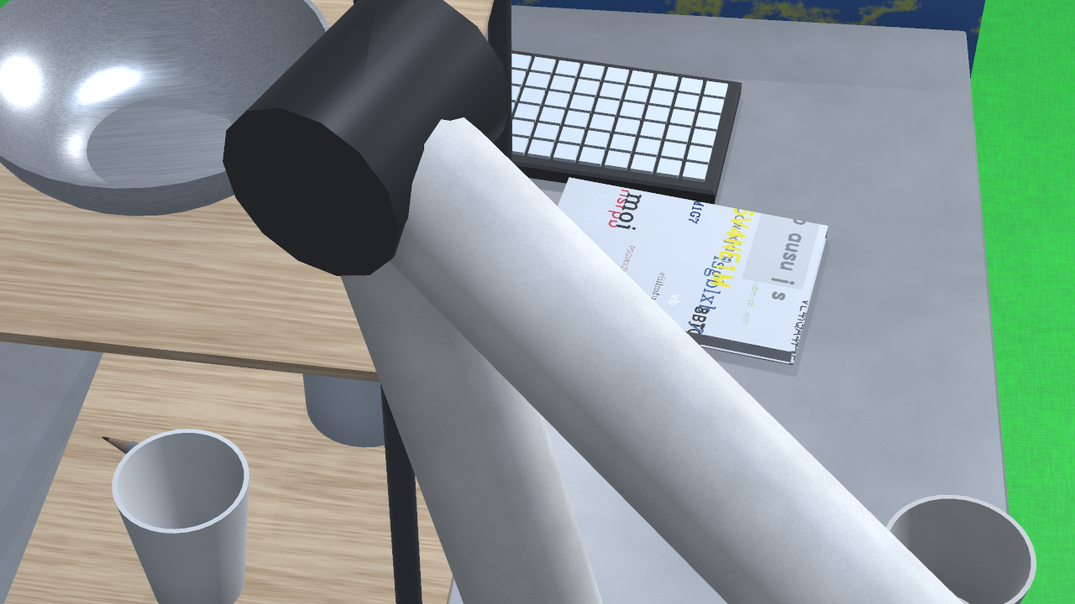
[INFO] the bowl near (138, 94) camera range: 3.7 feet
[INFO] distance camera to the cup near (185, 497): 4.2 feet
[INFO] the book near (708, 264) z-depth: 4.8 feet
